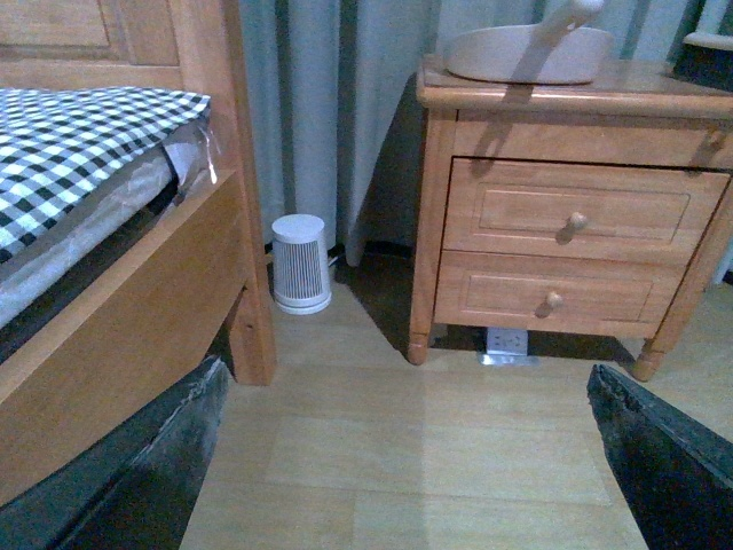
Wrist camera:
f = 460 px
Q1. Give the straight-line distance between the black-and-white checked cover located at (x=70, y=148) and the tool tip.
A1. 357 millimeters

